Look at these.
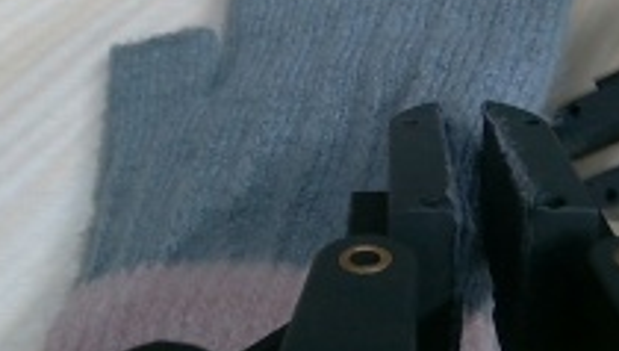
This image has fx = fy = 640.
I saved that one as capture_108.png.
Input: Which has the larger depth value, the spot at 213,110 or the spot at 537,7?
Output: the spot at 213,110
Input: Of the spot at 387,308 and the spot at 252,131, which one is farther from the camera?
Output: the spot at 252,131
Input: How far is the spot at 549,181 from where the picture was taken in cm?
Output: approx. 7.8 centimetres
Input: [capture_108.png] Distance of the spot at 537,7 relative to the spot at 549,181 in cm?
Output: approx. 6.4 centimetres
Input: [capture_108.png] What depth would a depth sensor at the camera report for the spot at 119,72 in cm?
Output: approx. 17.4 centimetres
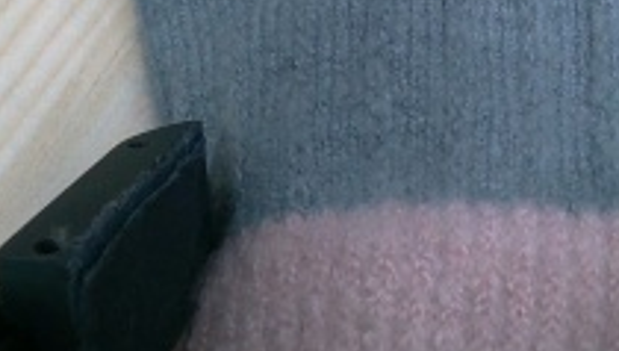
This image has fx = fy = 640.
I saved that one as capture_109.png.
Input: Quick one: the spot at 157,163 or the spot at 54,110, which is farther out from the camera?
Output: the spot at 54,110
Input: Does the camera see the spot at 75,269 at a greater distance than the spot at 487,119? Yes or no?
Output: no
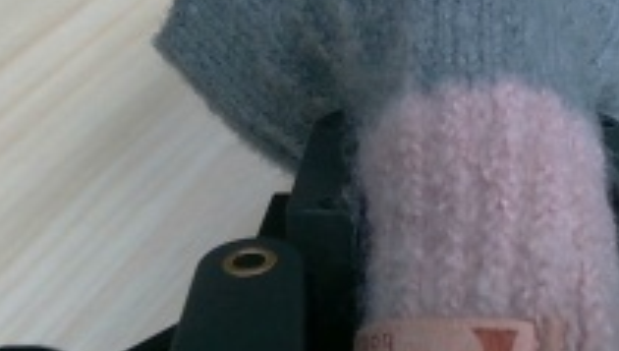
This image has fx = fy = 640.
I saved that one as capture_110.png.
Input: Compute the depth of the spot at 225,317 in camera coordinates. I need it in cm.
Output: approx. 6.6 centimetres
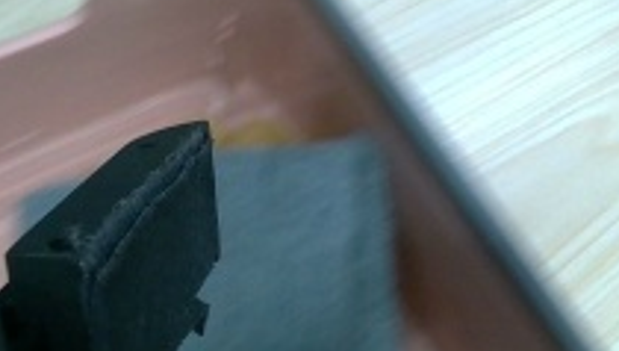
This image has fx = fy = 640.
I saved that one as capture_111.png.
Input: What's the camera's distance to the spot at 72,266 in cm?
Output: approx. 6.7 centimetres
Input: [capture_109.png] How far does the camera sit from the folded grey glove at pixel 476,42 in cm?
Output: approx. 9.4 centimetres
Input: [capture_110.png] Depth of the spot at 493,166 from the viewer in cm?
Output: approx. 7.5 centimetres
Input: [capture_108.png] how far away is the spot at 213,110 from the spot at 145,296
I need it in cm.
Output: approx. 4.9 centimetres
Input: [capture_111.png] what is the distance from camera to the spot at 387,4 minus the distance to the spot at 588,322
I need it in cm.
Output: approx. 5.7 centimetres
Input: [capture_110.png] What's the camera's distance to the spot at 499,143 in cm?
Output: approx. 7.6 centimetres
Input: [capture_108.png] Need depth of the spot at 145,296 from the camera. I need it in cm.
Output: approx. 14.1 centimetres
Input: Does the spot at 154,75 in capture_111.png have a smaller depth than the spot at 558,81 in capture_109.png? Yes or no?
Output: no
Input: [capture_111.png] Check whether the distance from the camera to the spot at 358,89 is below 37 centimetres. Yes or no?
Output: yes
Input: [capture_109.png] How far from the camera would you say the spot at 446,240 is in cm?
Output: approx. 8.7 centimetres
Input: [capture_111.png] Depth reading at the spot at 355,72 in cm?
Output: approx. 17.7 centimetres
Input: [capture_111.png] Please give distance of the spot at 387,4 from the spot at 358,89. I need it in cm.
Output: approx. 11.5 centimetres
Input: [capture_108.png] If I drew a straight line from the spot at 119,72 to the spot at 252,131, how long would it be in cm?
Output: approx. 4.3 centimetres
